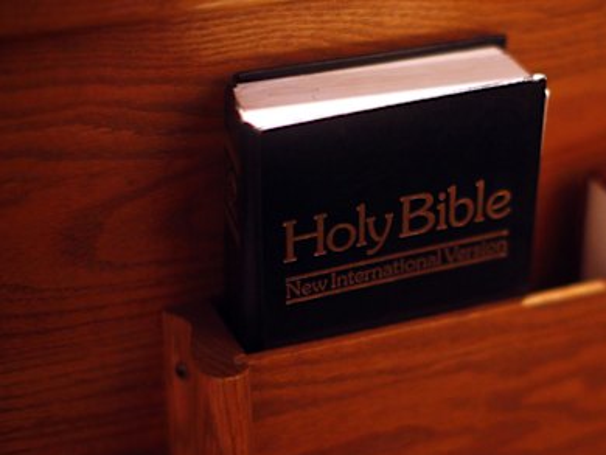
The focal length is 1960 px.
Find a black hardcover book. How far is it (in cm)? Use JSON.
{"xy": [379, 190], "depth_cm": 89.0}
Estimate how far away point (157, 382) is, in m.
0.937
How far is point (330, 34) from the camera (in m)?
0.896
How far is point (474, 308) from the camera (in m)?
0.944
